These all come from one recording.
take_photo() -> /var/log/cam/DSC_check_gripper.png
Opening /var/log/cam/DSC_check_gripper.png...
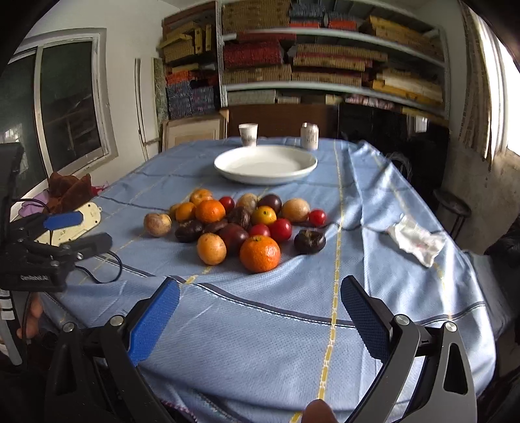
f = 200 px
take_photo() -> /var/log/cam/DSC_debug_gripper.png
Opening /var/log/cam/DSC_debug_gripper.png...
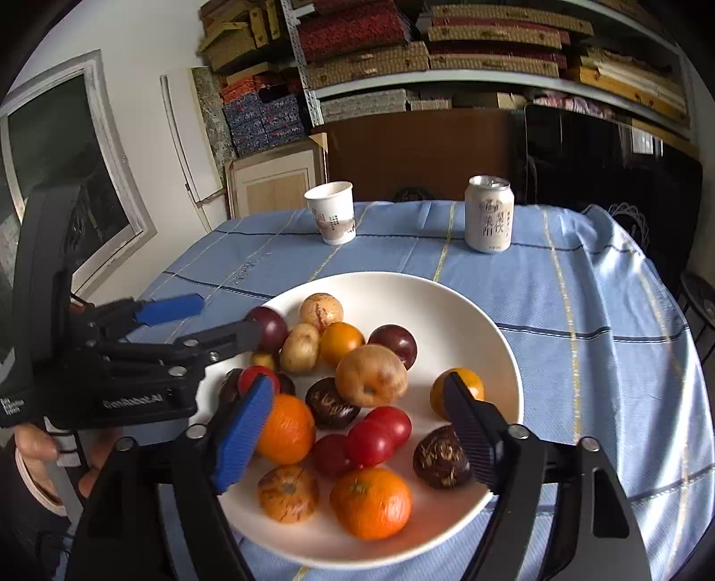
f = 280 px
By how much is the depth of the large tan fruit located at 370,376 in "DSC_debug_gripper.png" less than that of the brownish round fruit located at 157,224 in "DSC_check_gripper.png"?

0.109 m

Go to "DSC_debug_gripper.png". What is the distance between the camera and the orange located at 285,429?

about 0.147 m

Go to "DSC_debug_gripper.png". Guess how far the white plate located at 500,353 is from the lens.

about 0.183 m

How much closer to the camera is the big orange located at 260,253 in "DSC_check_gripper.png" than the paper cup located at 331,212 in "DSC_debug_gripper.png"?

0.163 m

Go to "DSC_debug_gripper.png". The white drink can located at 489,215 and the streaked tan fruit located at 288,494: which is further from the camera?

the white drink can

